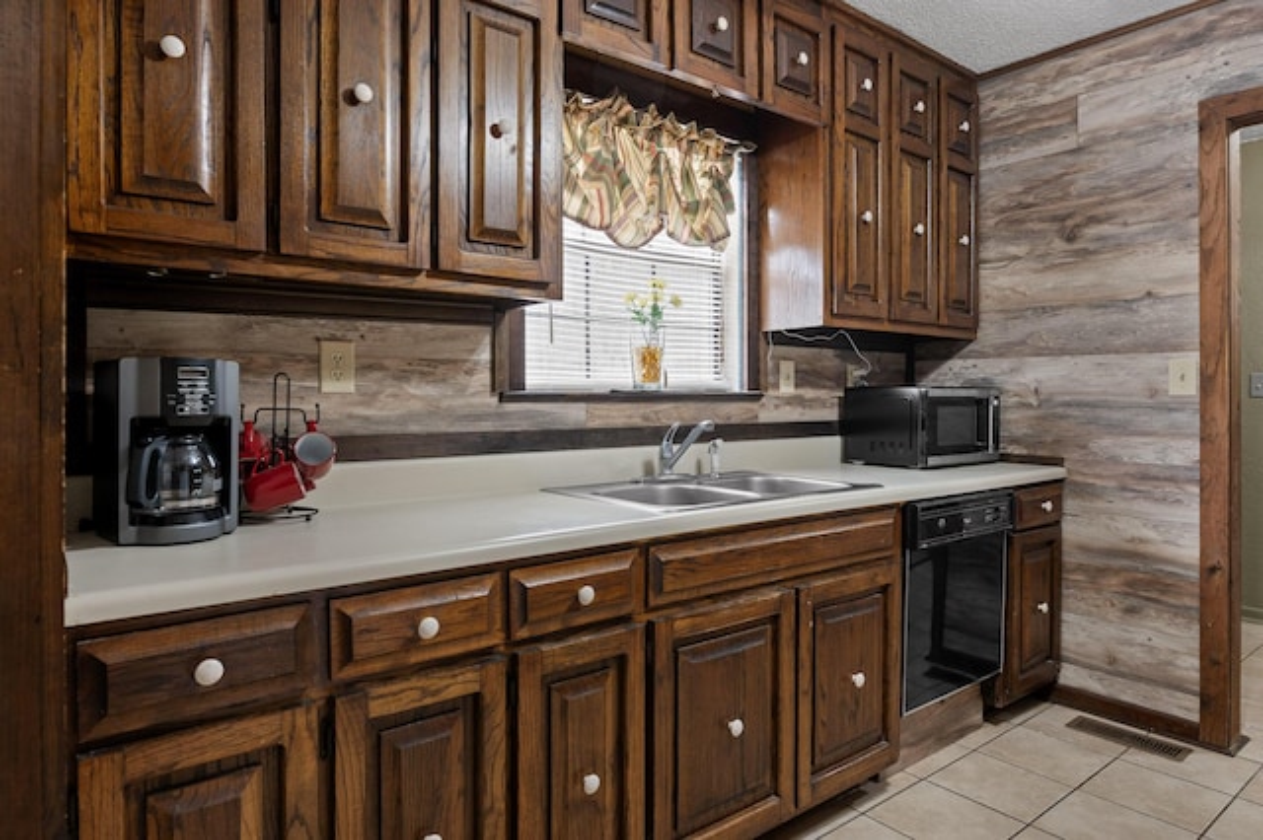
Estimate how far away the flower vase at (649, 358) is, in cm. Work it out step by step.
Edges: (647, 326), (649, 389)
True span ≈ 20.6 cm
Span in pixels = √((649 - 647)² + (389 - 326)²) = 63 px
Focal length ≈ 760 px
Depth = focal length × true span / span in pixels = 760 × 20.6 / 63 = 248.5 cm
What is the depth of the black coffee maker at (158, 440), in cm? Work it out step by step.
Edges: (166, 356), (166, 544)
True span ≈ 32.9 cm
Span in pixels = 544 - 356 = 188 px
Depth = focal length × true span / span in pixels = 760 × 32.9 / 188 = 133.0 cm
